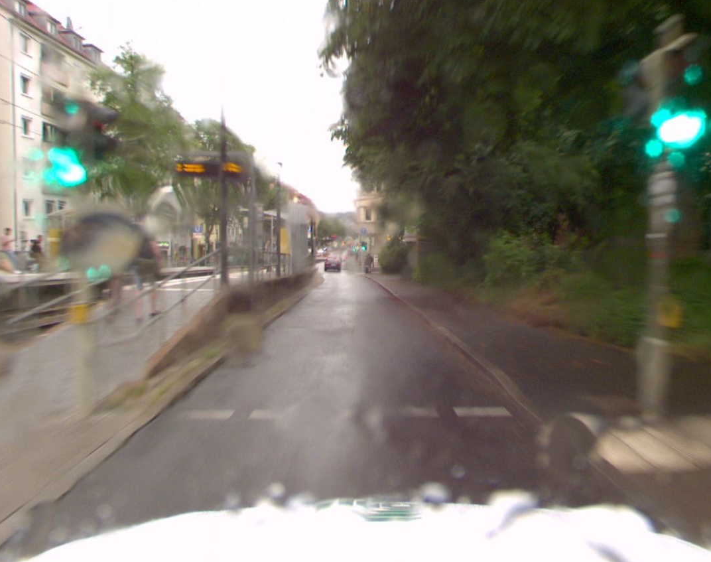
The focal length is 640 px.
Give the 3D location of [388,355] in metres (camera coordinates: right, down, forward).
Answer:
(0.53, 1.15, 10.25)

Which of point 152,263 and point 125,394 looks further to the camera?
point 152,263

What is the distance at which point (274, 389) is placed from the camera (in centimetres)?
771

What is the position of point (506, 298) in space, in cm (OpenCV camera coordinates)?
(404, 43, 1725)

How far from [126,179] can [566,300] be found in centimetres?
4448

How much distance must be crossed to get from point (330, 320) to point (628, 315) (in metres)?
7.77

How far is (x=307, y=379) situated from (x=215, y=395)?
4.19ft

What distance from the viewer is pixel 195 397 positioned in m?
7.42

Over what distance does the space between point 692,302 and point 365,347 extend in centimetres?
516

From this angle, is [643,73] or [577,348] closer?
[643,73]

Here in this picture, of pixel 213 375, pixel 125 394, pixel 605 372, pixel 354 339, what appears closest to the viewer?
pixel 125 394

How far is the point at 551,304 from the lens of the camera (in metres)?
13.9

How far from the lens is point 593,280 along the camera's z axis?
1376 cm

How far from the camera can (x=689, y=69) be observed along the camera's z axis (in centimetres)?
523

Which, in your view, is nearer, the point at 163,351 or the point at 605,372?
the point at 605,372

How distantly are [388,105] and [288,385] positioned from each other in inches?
190

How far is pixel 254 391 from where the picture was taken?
7.55m

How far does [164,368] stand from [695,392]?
20.5 ft

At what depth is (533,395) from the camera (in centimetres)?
719

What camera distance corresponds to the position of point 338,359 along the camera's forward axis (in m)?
9.88

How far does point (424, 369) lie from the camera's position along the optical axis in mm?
8934

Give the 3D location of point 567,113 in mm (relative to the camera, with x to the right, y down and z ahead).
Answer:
(3479, -2720, 10448)

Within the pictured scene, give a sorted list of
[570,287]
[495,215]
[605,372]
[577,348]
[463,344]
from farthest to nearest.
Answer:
[495,215]
[570,287]
[463,344]
[577,348]
[605,372]
